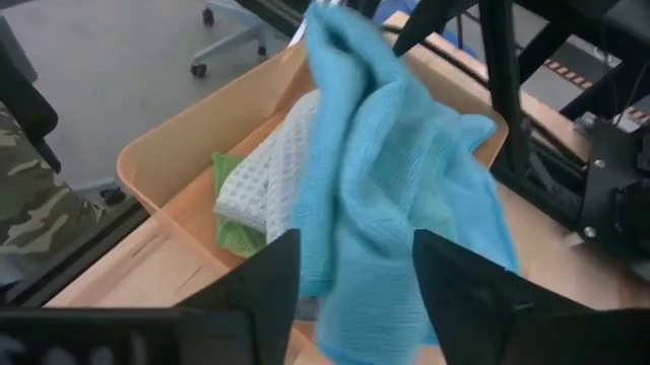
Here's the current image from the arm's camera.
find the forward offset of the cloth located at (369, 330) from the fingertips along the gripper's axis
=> 0.2 inches.
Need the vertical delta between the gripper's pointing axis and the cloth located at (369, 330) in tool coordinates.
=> Estimate: 1.7 inches down.
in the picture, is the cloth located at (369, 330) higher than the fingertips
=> No.
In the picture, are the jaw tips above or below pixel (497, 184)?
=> The jaw tips appear below pixel (497, 184) in the picture.
